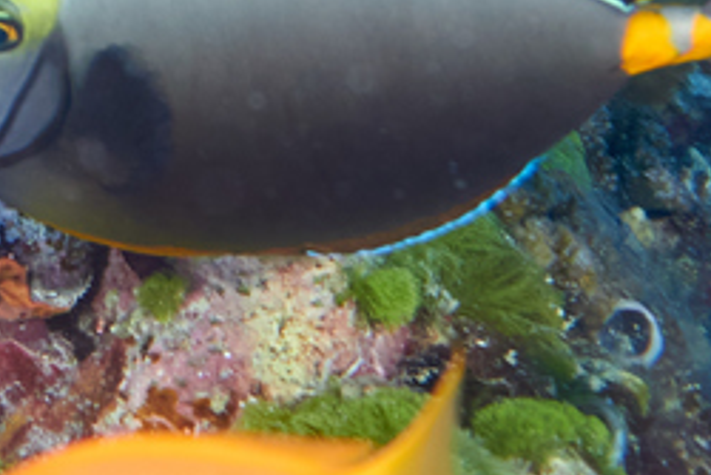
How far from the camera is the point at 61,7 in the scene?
1499 millimetres

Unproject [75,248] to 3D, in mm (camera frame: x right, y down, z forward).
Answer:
(-787, 25, 2713)

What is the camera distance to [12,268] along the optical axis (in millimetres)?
2696

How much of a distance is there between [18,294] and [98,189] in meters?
1.19

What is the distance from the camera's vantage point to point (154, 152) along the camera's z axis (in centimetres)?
162

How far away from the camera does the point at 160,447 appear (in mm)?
1554

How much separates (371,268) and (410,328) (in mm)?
245

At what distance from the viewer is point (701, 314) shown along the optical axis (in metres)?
5.06

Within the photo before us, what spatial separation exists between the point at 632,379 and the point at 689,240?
3124 mm

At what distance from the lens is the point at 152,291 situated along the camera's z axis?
2.72 metres

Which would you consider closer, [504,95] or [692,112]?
[504,95]

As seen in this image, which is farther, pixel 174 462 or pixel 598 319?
pixel 598 319

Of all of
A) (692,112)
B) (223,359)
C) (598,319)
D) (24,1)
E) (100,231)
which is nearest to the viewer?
(24,1)

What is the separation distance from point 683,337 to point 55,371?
8.19ft

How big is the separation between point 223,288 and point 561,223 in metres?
1.64

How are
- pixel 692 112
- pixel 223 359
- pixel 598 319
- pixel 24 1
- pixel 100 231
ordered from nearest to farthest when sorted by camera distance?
pixel 24 1 → pixel 100 231 → pixel 223 359 → pixel 598 319 → pixel 692 112

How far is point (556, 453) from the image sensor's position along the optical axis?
8.46ft

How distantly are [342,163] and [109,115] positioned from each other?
400 millimetres

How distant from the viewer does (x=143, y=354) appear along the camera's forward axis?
2769mm

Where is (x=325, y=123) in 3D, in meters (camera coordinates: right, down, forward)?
(-0.05, -0.20, 1.60)

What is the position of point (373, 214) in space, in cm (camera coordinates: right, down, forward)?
(3, -4, 174)

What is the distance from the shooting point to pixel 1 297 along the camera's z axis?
272 cm

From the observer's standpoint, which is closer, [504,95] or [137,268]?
[504,95]
